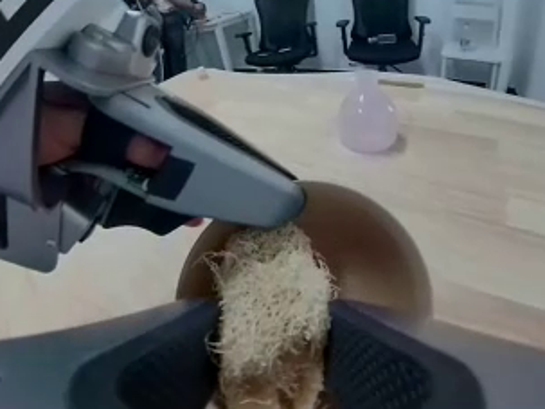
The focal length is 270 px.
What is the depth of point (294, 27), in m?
2.25
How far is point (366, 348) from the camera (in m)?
0.07
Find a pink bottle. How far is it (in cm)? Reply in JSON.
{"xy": [369, 118], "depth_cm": 31.2}
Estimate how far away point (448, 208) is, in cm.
23.1
